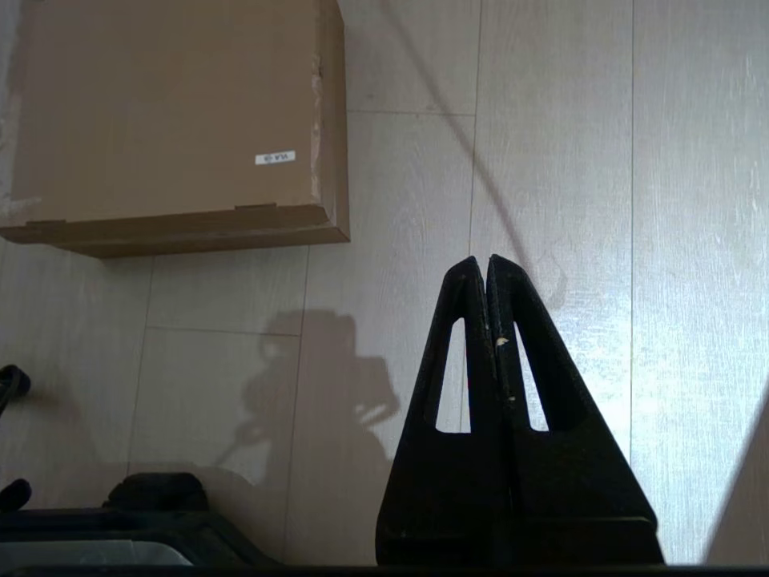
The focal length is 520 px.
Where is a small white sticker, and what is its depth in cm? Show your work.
Location: (276, 157)
Edges: (255, 160), (295, 155)
Size in pixels = √((295 - 255)² + (160 - 155)²) = 40 px
Physical size ≈ 4.1 cm
Depth = focal length · physical size / size in pixels = 520 · 4.1 / 40 = 53.3 cm
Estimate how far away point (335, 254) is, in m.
0.652
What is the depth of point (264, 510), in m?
0.621
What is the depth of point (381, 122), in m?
0.668
